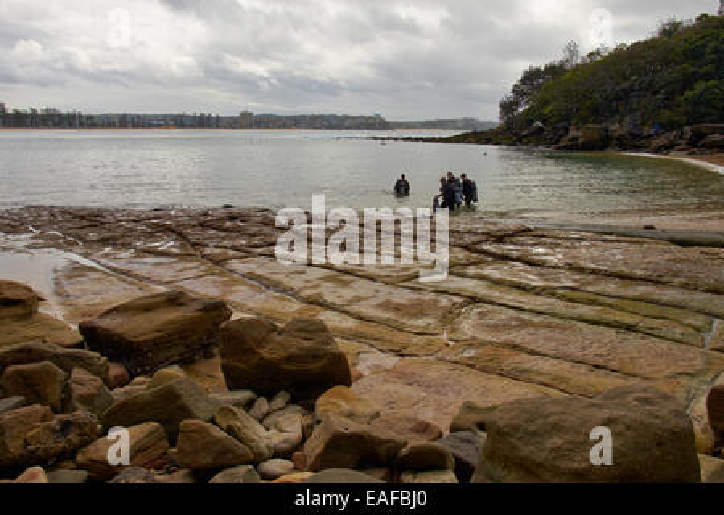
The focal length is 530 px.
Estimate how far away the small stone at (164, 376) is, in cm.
406.8
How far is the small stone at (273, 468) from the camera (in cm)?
300.0
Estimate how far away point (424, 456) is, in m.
2.861
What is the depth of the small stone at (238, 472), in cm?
279.5
